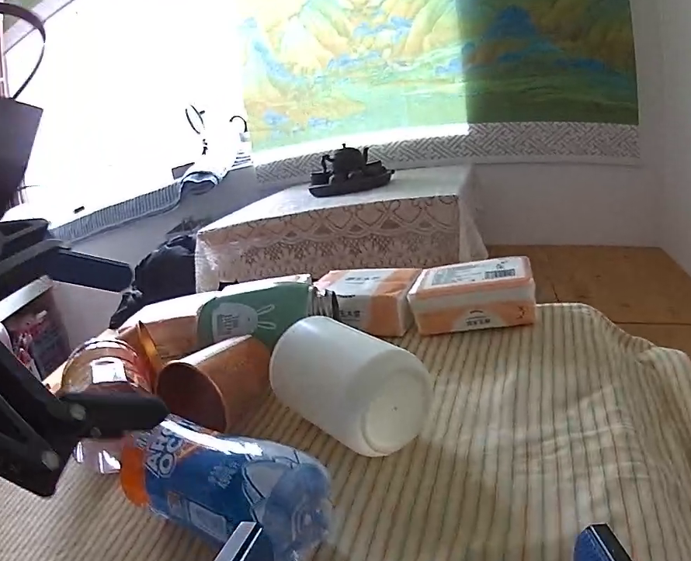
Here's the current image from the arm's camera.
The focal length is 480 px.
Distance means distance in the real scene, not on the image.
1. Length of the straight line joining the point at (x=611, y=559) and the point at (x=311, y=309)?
36 cm
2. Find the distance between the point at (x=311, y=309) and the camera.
42 cm
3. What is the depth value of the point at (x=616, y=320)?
107 cm
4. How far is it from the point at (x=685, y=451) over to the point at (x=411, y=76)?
165 cm
